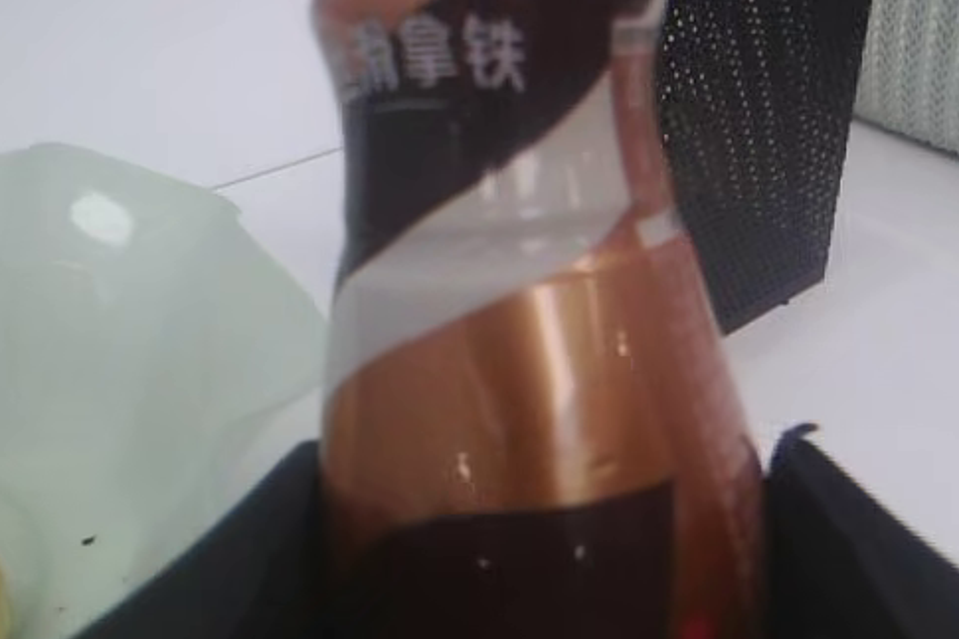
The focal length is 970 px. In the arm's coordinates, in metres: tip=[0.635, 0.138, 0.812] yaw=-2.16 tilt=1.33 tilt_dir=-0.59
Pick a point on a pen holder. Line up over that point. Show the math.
Pen holder: at (764, 76)
Where the gripper would land: (554, 516)
Offset right in the image ≈ 0.049 m
Offset up in the image ≈ 0.129 m
Image right, in the arm's axes = (cos(yaw), sin(yaw)) = (cos(-2.16), sin(-2.16)) = (-0.556, -0.831)
Image up, in the arm's axes = (-sin(yaw), cos(yaw)) = (0.831, -0.556)
Move = offset right × image right + offset up × image up = 0.049 × (-0.556, -0.831) + 0.129 × (0.831, -0.556) = (0.080, -0.112) m
Target = tip + move = (0.635, 0.138) + (0.080, -0.112) = (0.715, 0.026) m
Distance to move = √(0.080² + (-0.112)²) = 0.138 m
Already lined up (within 0.02 m)? 0.138 ≥ 0.02, so no
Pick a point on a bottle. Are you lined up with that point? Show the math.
Bottle: at (517, 410)
Where the gripper would land: (554, 516)
Offset right in the image ≈ -0.003 m
Offset up in the image ≈ -0.017 m (measured parallel to the ground, though from here the point appears above the landing spot)
Image right, in the arm's axes = (cos(yaw), sin(yaw)) = (cos(-2.16), sin(-2.16)) = (-0.556, -0.831)
Image up, in the arm's axes = (-sin(yaw), cos(yaw)) = (0.831, -0.556)
Move = offset right × image right + offset up × image up = -0.003 × (-0.556, -0.831) + (-0.017) × (0.831, -0.556) = (-0.012, 0.012) m
Target = tip + move = (0.635, 0.138) + (-0.012, 0.012) = (0.623, 0.150) m
Distance to move = √((-0.012)² + 0.012²) = 0.017 m
Lined up (within 0.02 m)? 0.017 < 0.02, so yes
